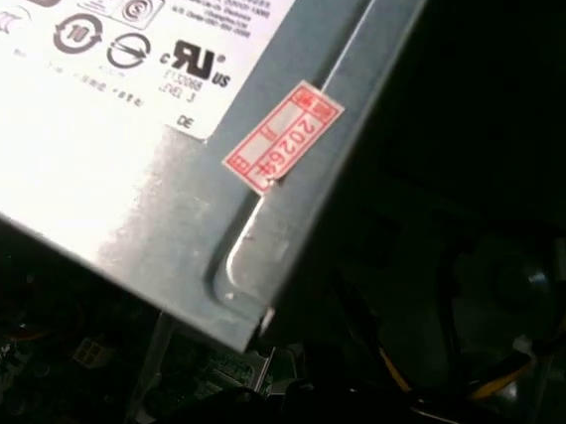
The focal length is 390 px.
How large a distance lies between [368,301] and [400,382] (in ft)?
0.154

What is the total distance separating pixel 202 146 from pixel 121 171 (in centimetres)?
1.0

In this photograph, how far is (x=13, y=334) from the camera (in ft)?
0.600

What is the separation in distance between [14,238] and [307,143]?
0.595 ft

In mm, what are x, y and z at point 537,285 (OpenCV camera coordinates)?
(123, 36, 184)

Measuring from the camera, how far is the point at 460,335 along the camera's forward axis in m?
0.180

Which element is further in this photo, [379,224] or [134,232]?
[379,224]

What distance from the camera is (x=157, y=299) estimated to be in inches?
1.68

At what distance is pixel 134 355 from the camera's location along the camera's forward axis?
17.7cm

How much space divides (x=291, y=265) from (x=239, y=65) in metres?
0.027

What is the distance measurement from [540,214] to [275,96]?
6.59 inches

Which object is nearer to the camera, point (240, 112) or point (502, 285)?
point (240, 112)

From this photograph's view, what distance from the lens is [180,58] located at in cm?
5.2

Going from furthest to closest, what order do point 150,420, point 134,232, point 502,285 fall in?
point 502,285, point 150,420, point 134,232

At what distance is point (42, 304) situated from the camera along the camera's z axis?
0.607ft

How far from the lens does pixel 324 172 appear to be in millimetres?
45

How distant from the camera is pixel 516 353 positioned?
124 mm

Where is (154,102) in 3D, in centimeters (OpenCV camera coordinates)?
(-1.6, -1.4, 5.0)

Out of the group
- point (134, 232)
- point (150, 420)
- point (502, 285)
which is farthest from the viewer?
point (502, 285)

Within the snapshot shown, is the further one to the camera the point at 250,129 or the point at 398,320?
the point at 398,320

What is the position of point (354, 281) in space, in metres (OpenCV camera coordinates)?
(0.035, 0.034, 0.190)

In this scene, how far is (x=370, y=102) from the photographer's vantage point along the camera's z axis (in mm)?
48

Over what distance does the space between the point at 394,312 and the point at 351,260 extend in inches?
1.25
